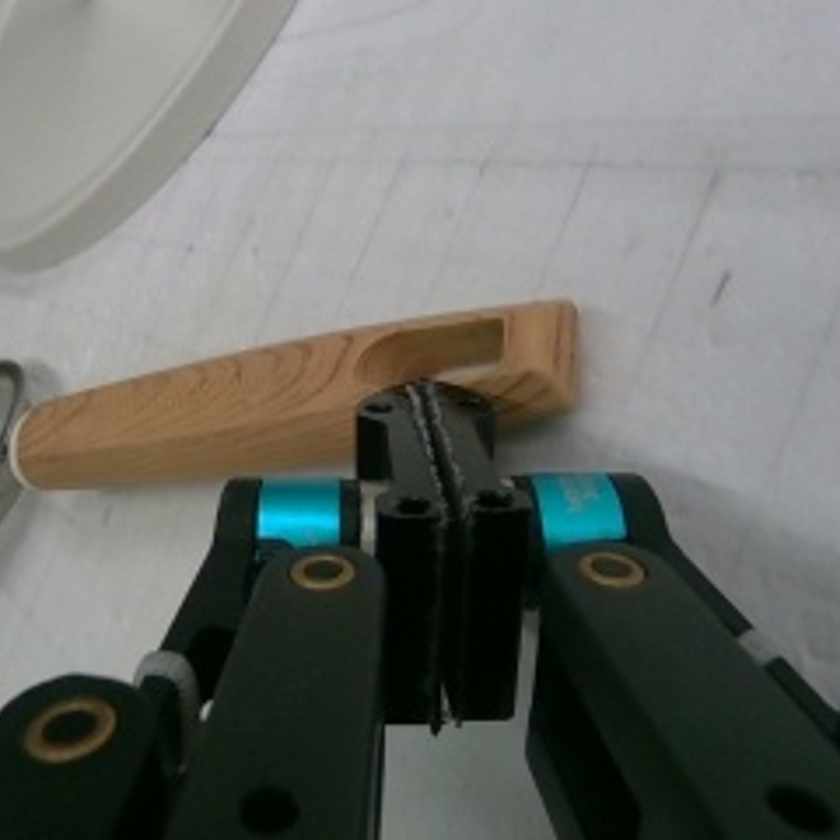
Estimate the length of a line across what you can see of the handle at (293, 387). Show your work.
True span ~ 1.8 cm
Edges: (285, 343), (309, 463)
Span in pixels = sqrt((309 - 285)**2 + (463 - 343)**2) = 122 px
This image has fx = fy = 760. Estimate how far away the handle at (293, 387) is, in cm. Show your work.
Depth = focal length * true span / span in pixels = 760 * 1.8 / 122 = 11.2 cm
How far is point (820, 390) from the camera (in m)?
0.08
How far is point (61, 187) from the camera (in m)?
0.22
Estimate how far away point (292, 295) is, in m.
0.15
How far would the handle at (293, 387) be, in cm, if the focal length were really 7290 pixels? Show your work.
Depth = focal length * true span / span in pixels = 7290 * 1.8 / 122 = 107.6 cm
